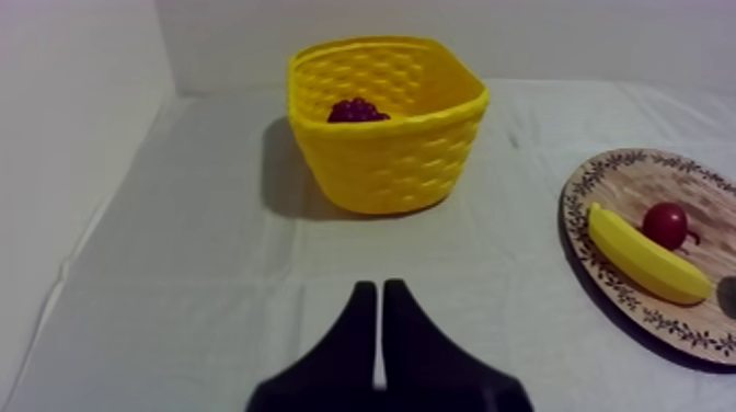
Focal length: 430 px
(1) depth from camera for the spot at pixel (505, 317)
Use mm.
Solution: 324 mm
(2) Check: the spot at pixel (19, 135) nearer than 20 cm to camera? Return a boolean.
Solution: false
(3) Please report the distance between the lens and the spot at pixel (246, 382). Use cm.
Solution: 28.9 cm
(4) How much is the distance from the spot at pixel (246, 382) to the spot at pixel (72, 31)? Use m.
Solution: 0.437 m
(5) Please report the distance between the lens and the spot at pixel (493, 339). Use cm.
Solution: 30.9 cm
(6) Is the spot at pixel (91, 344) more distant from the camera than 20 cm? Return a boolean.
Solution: true
